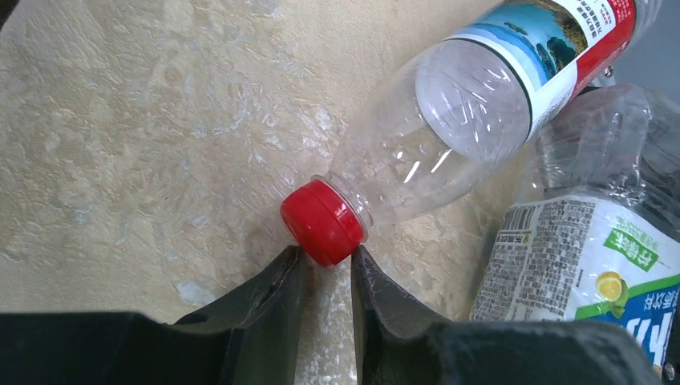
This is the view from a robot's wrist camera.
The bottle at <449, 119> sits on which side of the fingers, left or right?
right
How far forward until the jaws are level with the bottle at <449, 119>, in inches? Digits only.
1.0
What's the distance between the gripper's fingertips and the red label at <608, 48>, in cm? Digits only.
15.5
